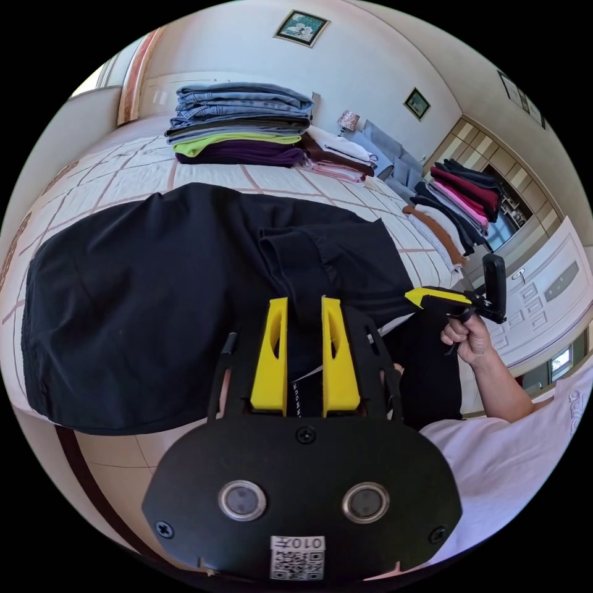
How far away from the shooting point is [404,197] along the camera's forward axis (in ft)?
7.86

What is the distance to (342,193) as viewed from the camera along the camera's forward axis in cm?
65.5

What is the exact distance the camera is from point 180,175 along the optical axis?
1.213ft

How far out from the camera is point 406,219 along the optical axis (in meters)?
0.87

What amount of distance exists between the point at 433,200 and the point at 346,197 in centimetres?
58.3

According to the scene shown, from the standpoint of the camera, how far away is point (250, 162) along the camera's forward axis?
52.9 centimetres

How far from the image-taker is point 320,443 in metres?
0.04

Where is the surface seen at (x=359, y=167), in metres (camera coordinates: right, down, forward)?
(0.331, -0.707, 0.716)

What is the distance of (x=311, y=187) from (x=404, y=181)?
360.2 centimetres

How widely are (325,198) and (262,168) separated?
10.58 inches

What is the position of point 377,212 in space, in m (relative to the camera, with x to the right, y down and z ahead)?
(0.379, -0.417, 0.699)

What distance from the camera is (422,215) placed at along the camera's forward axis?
807 millimetres

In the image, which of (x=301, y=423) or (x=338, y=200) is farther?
(x=338, y=200)

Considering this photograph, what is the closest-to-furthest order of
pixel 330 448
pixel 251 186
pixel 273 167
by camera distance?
pixel 330 448
pixel 251 186
pixel 273 167

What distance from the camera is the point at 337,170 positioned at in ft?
2.36

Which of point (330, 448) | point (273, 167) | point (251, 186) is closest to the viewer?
point (330, 448)

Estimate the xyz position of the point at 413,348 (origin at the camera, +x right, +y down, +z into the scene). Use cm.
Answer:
(46.6, 18.5, 58.8)

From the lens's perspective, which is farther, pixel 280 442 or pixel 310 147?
pixel 310 147

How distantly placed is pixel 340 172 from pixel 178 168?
74.8 cm

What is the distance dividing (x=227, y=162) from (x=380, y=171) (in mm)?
2417

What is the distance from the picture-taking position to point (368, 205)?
0.70 m

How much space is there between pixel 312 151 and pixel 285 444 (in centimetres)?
89.4

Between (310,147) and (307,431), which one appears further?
(310,147)
